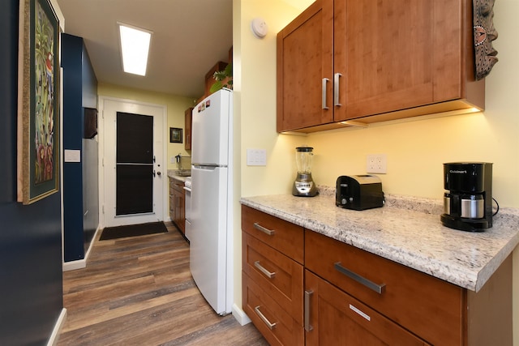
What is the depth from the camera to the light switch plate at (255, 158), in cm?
160.5
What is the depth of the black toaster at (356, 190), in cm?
120.2
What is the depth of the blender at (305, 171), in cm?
163.0
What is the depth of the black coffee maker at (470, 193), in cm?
80.9
